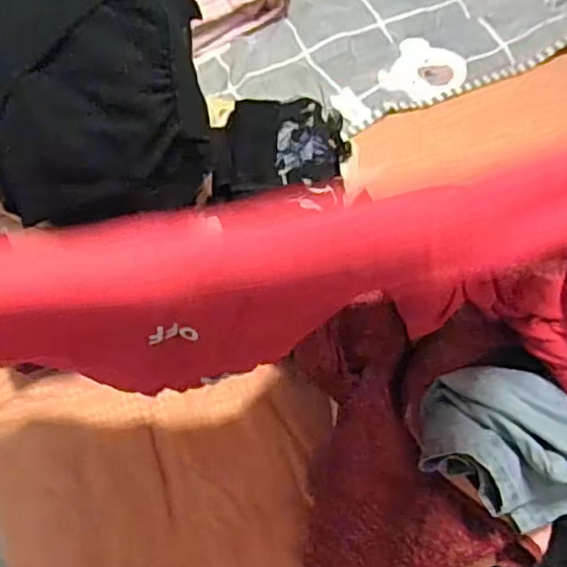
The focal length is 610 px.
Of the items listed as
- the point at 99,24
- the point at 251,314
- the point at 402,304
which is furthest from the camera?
the point at 402,304

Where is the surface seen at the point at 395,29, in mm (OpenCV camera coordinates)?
(194, -465, 1341)

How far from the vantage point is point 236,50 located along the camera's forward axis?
1.243 m

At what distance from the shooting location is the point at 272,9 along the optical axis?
1.276 metres

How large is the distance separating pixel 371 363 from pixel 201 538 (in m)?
0.334

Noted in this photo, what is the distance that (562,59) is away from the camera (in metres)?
1.369

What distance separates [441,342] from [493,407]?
124 millimetres

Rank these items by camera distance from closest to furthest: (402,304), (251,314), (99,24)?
(99,24) → (251,314) → (402,304)

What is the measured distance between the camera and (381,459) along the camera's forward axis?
2.721ft

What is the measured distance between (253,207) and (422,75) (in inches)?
25.19

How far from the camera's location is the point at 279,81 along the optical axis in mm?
1218

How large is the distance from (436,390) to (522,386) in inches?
4.35

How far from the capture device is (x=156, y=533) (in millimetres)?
767

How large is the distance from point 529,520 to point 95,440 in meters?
0.576

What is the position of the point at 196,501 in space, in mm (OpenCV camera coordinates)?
(-120, 306, 802)

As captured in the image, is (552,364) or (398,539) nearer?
(398,539)

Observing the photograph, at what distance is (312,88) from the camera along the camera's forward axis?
1229 millimetres

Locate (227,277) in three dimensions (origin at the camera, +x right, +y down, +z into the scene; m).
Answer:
(-0.073, -0.003, 0.760)

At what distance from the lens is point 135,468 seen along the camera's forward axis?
81.2cm

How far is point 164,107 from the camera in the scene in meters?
0.697

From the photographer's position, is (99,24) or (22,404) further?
(22,404)

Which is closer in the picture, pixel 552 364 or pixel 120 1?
pixel 120 1

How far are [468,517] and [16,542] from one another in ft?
2.008
